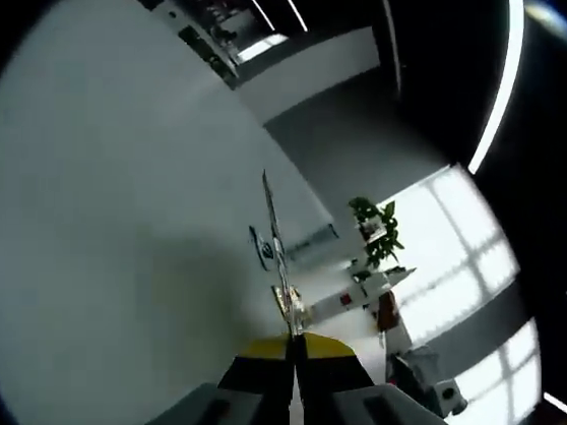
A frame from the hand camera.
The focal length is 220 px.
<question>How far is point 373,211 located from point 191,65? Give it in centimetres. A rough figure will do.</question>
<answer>approximately 92 centimetres</answer>
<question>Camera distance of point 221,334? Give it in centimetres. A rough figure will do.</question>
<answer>approximately 13 centimetres</answer>
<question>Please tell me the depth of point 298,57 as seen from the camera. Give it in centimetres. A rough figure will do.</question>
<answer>approximately 211 centimetres</answer>
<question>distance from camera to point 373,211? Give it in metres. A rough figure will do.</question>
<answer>approximately 0.95 metres</answer>
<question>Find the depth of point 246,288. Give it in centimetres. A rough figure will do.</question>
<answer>approximately 19 centimetres</answer>
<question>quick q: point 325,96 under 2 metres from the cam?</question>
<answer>no</answer>
